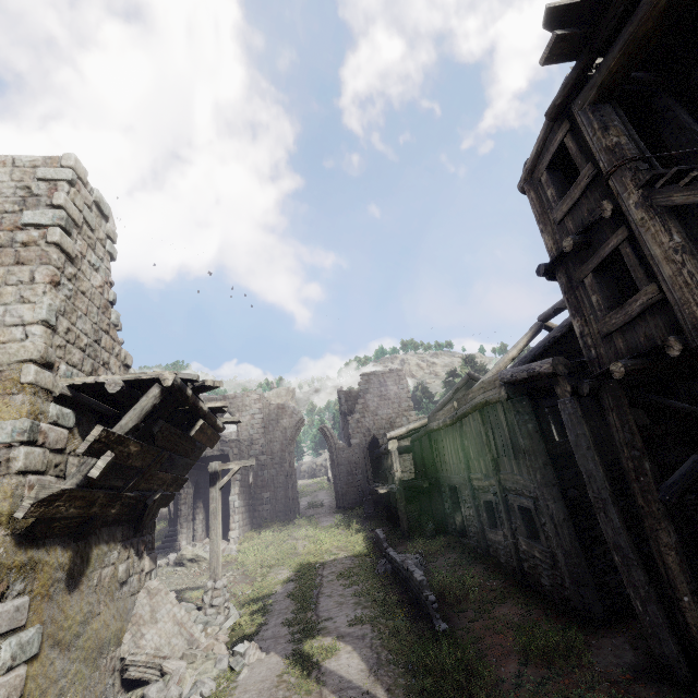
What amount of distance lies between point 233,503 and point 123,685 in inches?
591

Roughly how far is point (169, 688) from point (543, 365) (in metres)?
10.7

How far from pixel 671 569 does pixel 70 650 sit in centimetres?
1040

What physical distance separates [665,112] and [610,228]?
8.74 feet

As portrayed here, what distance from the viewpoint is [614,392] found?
690 cm

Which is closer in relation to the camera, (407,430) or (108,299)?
(108,299)

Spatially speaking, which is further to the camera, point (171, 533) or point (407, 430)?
point (171, 533)

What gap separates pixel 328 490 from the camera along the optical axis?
135 feet

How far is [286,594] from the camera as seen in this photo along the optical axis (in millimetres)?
11938

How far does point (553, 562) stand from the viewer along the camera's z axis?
8.55 m

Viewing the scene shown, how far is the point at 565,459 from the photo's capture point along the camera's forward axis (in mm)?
9156

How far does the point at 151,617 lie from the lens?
850 cm

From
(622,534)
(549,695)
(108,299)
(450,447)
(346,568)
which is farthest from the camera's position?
(450,447)

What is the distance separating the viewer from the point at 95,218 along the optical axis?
8.30 metres

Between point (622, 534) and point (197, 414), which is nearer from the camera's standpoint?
point (622, 534)

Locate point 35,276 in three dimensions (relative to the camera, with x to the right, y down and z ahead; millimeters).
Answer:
(-5724, -1324, 6371)

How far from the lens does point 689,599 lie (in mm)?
5809

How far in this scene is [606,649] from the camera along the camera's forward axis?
21.9 feet

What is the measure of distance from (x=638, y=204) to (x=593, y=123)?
1.95 meters

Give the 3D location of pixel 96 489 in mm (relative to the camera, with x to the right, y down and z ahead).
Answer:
(-4536, 2518, 6270)

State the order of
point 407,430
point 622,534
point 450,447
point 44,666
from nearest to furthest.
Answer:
point 44,666 < point 622,534 < point 450,447 < point 407,430

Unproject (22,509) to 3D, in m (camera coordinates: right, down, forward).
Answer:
(-4.57, 2.25, 4.89)

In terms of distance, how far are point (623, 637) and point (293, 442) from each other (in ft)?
81.2
